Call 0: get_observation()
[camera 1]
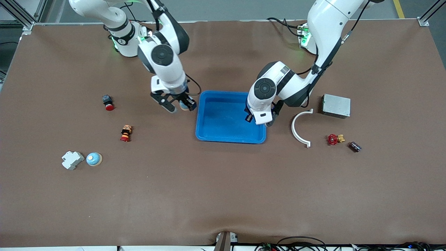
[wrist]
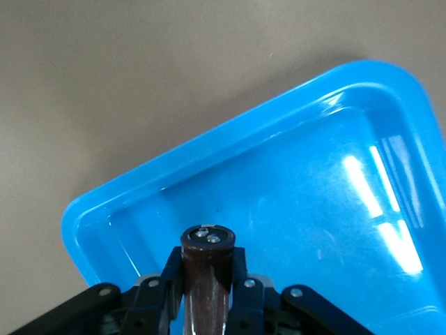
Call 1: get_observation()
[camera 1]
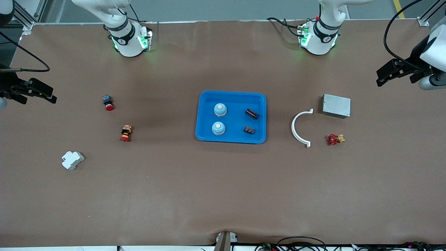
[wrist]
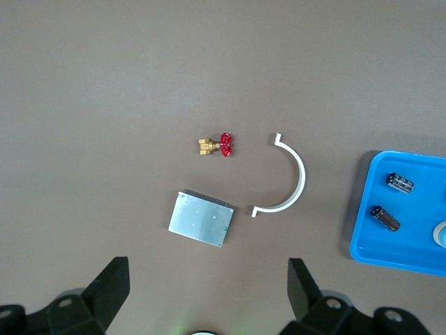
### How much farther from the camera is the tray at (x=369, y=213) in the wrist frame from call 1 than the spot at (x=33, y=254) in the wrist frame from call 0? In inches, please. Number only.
14.4

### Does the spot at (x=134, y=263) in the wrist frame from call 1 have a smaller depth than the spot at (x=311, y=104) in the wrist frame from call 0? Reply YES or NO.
NO

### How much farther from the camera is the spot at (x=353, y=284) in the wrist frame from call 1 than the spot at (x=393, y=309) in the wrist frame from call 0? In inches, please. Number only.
18.1

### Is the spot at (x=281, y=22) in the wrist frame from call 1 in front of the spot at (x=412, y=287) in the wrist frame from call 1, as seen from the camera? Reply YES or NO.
YES

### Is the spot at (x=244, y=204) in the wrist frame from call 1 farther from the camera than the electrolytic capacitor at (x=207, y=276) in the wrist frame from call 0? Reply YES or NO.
YES

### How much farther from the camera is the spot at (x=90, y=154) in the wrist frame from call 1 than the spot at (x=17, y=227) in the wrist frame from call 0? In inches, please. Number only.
15.4

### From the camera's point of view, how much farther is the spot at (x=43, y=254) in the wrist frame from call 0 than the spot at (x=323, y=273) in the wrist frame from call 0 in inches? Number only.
2.1

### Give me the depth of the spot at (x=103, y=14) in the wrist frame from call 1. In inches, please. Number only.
23.1

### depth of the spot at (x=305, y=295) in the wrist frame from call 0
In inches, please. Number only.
4.3

